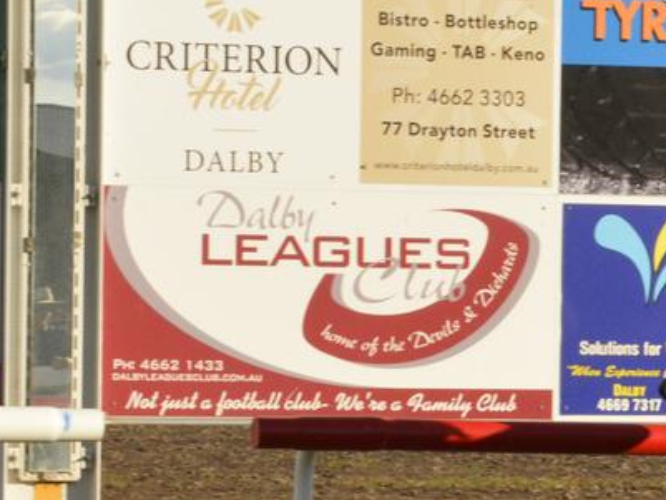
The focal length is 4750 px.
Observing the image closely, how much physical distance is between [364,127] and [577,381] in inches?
55.4

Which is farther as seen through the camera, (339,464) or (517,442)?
(339,464)

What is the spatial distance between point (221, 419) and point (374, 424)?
139 cm

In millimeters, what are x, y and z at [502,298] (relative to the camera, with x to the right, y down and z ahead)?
(658, 187, 18473)

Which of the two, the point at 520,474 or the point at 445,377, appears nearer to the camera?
the point at 445,377

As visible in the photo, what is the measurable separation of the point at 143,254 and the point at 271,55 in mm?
898

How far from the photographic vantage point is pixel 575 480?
5550 centimetres

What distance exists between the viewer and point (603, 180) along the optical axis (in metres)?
18.6

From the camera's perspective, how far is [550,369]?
61.1ft

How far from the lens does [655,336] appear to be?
61.5 feet

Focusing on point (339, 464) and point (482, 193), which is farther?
point (339, 464)

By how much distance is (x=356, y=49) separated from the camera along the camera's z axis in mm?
18166

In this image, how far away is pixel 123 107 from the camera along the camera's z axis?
17721mm

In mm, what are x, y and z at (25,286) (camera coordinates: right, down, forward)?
(-1104, 132, 17168)

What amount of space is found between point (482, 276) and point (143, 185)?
1444 millimetres

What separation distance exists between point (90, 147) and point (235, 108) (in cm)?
66

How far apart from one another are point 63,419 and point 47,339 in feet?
3.85

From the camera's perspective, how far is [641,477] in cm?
5733

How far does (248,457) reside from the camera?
6098cm

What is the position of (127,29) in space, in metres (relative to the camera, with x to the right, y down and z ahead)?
(-0.76, -0.82, 17.64)

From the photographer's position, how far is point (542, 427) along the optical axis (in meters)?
17.0
